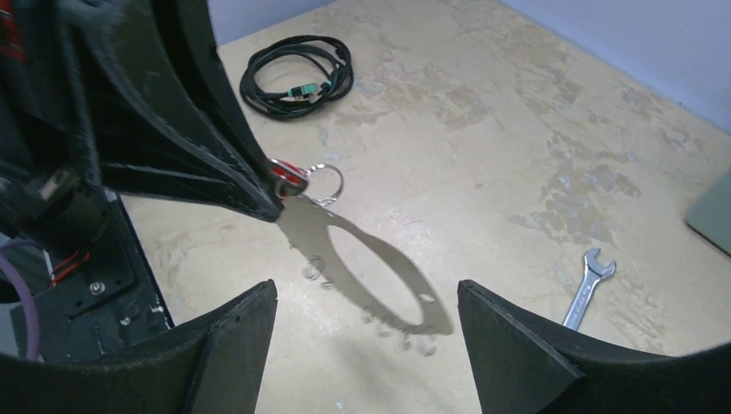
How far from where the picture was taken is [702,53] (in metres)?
0.510

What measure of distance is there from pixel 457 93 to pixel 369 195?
22.5 cm

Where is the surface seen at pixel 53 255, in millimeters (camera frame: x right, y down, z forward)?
(-344, 47, 399)

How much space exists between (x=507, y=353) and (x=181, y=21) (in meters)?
0.139

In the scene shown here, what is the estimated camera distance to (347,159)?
49.0 cm

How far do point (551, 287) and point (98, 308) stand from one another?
0.470 meters

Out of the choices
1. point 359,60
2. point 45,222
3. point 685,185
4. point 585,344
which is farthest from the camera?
point 359,60

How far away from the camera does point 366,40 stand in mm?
634

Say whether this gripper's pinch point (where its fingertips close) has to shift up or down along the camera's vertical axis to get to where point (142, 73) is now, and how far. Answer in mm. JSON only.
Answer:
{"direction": "up", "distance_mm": 67}

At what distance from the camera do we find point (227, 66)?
0.602 m

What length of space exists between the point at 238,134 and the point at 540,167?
41.9 centimetres

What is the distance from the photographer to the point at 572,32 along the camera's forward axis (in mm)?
635

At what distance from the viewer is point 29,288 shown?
386 millimetres

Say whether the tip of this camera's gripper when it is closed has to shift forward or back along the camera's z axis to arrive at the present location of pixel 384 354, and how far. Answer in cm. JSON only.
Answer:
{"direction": "forward", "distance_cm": 20.9}

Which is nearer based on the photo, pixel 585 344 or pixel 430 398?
pixel 585 344

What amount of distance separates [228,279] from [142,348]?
1.116 feet

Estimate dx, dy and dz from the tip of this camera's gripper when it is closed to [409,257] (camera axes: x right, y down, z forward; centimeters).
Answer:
(4.2, 2.3, 26.3)

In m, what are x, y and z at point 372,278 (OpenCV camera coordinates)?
(0.000, 0.070, 0.399)

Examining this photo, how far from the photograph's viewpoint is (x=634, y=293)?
384mm

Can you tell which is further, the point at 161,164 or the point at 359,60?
the point at 359,60

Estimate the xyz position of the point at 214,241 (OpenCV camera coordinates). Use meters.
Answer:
(-0.181, 0.034, 0.427)

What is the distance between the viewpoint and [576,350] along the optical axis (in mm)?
76

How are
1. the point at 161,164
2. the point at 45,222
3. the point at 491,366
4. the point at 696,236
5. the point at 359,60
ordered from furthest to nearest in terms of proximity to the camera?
the point at 359,60 → the point at 696,236 → the point at 45,222 → the point at 161,164 → the point at 491,366

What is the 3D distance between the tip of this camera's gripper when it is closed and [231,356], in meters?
0.061

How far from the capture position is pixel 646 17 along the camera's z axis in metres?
0.542

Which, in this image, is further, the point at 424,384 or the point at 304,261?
the point at 304,261

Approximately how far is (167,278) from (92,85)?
345mm
